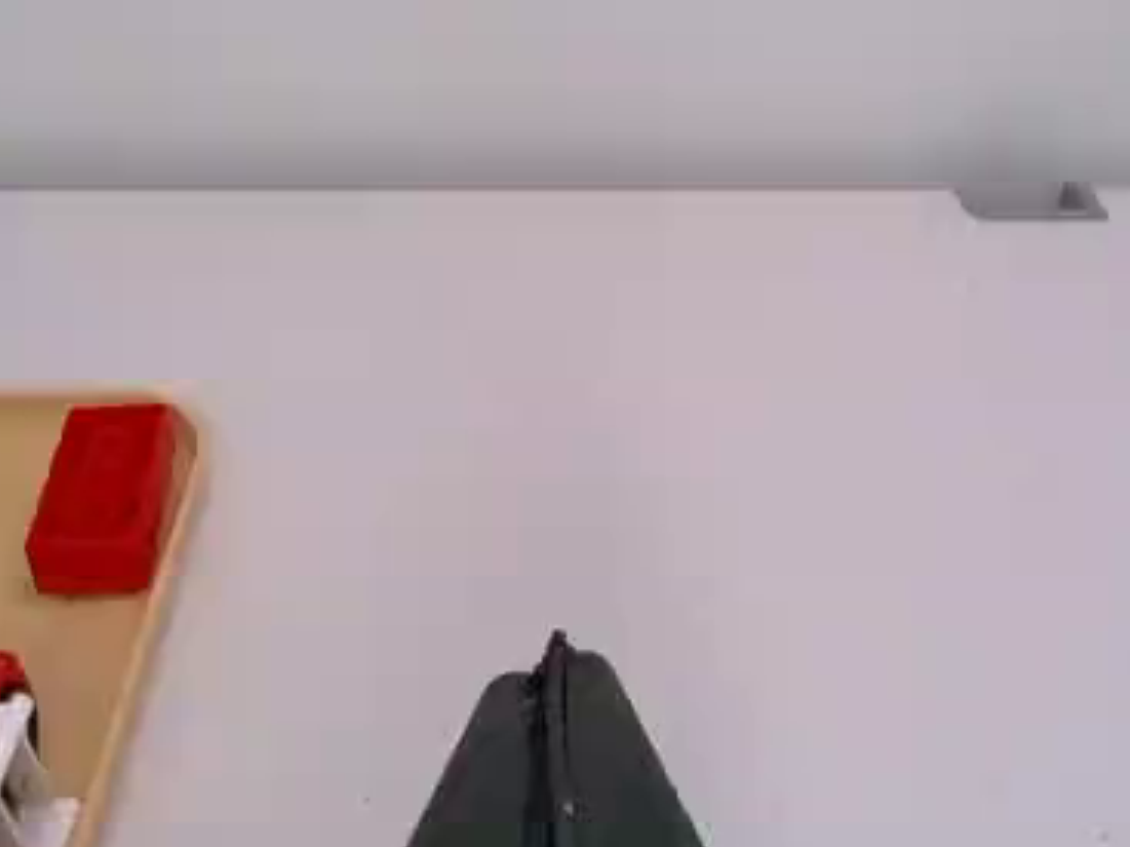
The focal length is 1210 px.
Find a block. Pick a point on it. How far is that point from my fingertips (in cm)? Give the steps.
Where the fingertips would meet: at (549, 728), depth ≈ 9.5 cm
Block: at (96, 528), depth ≈ 34.2 cm
Forward = object depth - fingertip depth = 34.2 - 9.5 = 24.7 cm
Right of the fingertips ≈ -12.8 cm
Down from the fingertips ≈ 3.3 cm
Straight-line distance = √(forward² + right² + down²) = √(24.7² + (-12.8)² + 3.3²) = 28.0 cm
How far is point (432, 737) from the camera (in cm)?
31.4
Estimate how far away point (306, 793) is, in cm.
30.0
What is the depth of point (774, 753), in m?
0.31
